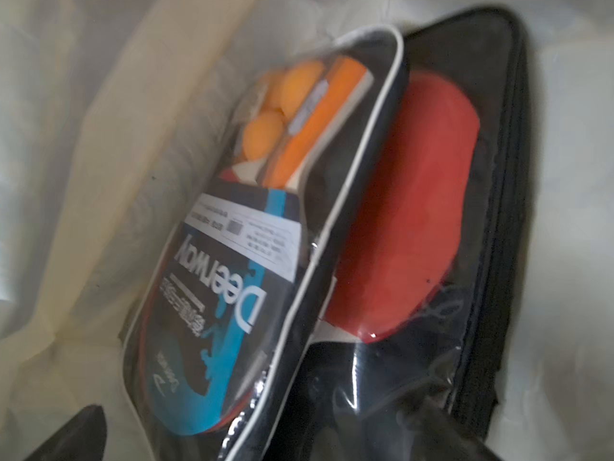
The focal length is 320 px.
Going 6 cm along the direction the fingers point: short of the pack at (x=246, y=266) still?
yes
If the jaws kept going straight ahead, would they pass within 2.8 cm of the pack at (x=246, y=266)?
yes
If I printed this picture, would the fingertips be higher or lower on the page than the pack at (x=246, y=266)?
lower
